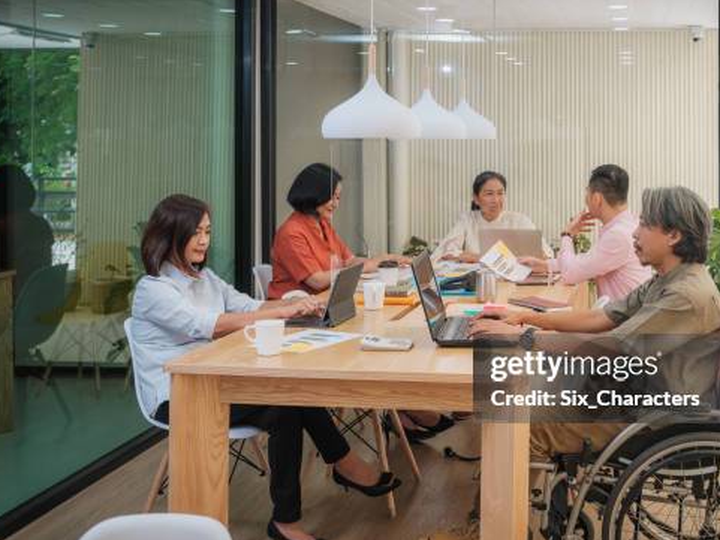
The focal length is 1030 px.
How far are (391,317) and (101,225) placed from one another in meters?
1.47

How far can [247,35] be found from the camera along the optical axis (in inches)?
253

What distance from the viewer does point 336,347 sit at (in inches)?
125

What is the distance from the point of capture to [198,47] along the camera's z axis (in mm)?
5812

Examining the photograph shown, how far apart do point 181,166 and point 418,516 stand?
250 cm

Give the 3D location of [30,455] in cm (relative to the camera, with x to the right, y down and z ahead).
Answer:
(-129, 73, 406)

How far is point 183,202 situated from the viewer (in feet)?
11.6

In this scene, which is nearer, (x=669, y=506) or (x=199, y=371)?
(x=199, y=371)

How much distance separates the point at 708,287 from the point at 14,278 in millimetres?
2440

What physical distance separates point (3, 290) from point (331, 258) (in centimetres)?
172

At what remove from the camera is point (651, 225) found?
3192 millimetres

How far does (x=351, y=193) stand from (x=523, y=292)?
2198 millimetres

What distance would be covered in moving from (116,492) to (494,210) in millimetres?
2901

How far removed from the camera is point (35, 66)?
3.89m

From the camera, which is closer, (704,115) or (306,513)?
(306,513)

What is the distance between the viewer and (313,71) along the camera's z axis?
6.53 meters

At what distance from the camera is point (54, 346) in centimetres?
414

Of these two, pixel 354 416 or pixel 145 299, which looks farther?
pixel 354 416

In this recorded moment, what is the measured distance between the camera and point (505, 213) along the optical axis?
6182 millimetres

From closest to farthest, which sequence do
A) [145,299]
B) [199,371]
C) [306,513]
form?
[199,371]
[145,299]
[306,513]

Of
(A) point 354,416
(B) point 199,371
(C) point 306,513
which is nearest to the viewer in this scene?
(B) point 199,371

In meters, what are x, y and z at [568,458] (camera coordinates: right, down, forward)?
(0.63, 0.57, 3.10)

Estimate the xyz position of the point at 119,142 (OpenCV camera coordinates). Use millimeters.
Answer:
(-1097, -580, 4711)
